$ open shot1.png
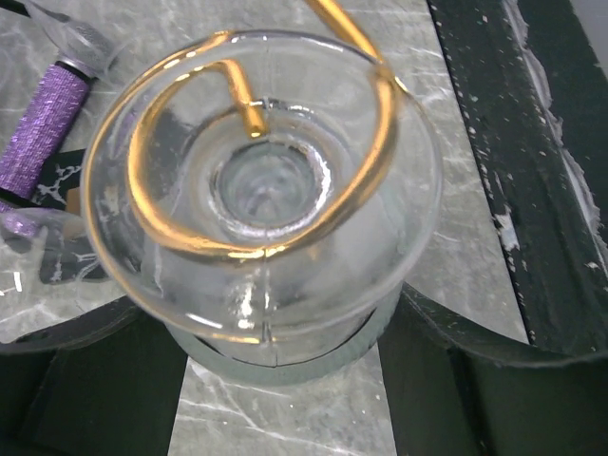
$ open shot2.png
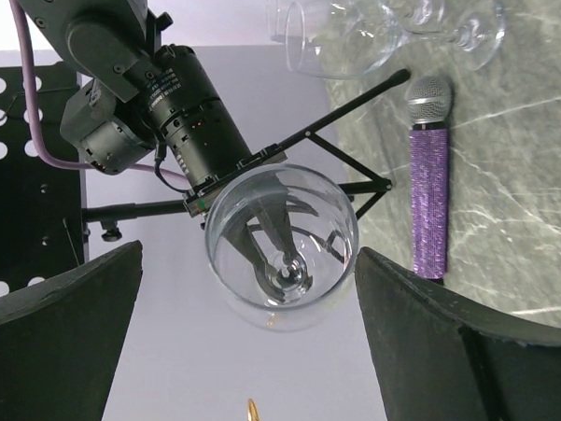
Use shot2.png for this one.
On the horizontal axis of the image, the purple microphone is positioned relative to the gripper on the right.
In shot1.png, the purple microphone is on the left.
